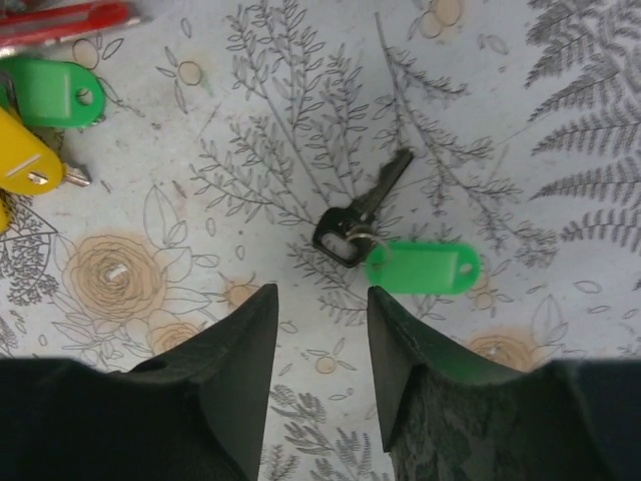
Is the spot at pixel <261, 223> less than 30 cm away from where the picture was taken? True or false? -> True.
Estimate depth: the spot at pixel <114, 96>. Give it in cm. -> 14.0 cm.
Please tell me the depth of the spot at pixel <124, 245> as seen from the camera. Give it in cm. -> 15.8 cm.
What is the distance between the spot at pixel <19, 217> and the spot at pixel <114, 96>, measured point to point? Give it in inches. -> 2.5 in.
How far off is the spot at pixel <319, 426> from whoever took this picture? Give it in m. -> 0.189 m.
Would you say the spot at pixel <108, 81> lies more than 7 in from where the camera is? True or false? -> False.
